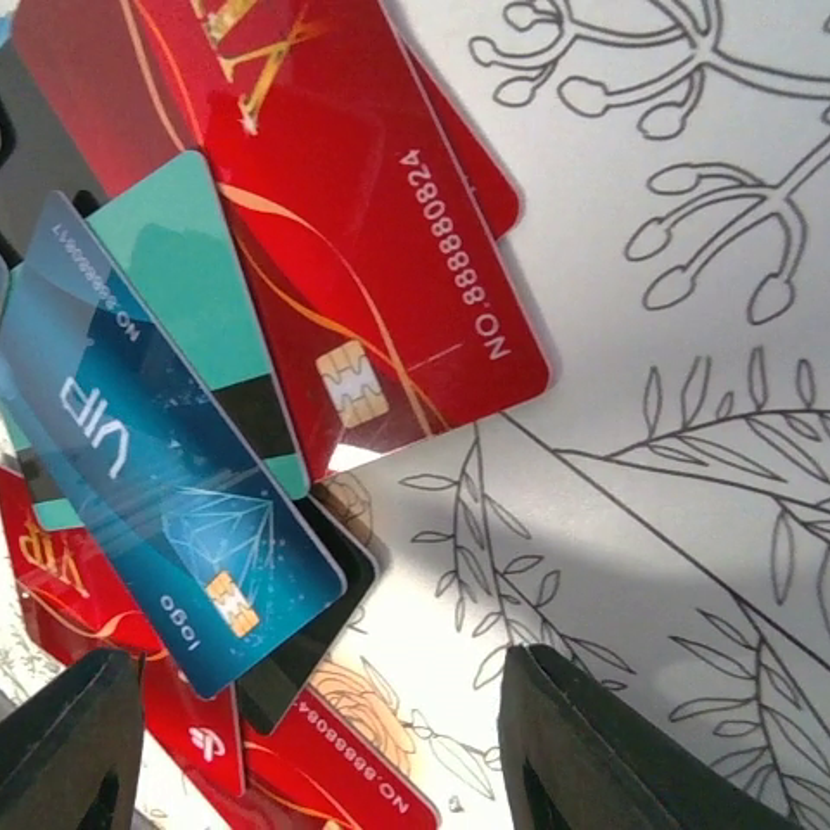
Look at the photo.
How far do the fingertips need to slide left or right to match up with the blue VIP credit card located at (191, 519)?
Left by 1.0 inches
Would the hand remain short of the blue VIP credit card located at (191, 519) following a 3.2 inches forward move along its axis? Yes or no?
No
